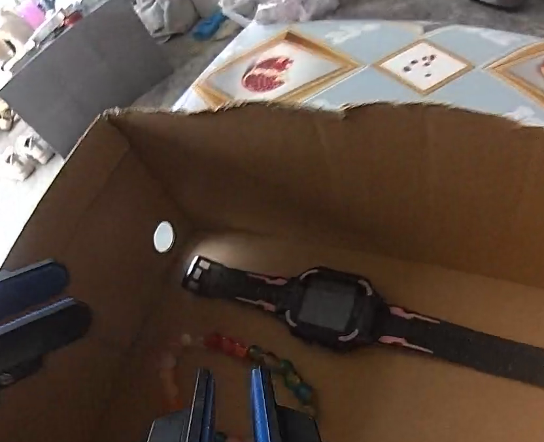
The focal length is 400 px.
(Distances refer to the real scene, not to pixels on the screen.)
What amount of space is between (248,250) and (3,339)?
16.4 centimetres

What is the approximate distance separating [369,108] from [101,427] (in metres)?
0.231

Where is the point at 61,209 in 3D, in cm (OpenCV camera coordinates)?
(-10.9, -0.9, 19.0)

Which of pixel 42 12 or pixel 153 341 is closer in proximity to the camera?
pixel 153 341

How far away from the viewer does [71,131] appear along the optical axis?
1286mm

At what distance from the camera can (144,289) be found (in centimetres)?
24.8

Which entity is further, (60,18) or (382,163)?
(60,18)

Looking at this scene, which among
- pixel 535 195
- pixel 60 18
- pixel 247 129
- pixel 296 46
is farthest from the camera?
pixel 60 18

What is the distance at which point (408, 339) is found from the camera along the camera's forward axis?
18.0 cm

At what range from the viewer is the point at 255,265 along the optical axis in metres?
0.242

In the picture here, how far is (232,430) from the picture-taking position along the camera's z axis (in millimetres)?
185

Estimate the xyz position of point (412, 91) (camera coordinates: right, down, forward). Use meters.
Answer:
(0.106, -0.101, 0.283)

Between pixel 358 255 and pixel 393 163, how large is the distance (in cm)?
7.2

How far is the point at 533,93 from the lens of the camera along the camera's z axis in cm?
24.7

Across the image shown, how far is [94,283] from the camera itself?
0.213 m

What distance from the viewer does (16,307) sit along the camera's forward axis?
11.8cm

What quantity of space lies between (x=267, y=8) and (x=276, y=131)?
132.9 centimetres

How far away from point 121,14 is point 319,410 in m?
1.373

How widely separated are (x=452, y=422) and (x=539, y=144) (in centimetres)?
12.2

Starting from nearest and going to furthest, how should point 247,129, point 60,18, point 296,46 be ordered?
point 247,129 < point 296,46 < point 60,18

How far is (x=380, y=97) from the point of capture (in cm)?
28.8

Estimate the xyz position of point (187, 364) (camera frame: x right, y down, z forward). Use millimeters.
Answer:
(-48, 82, 217)
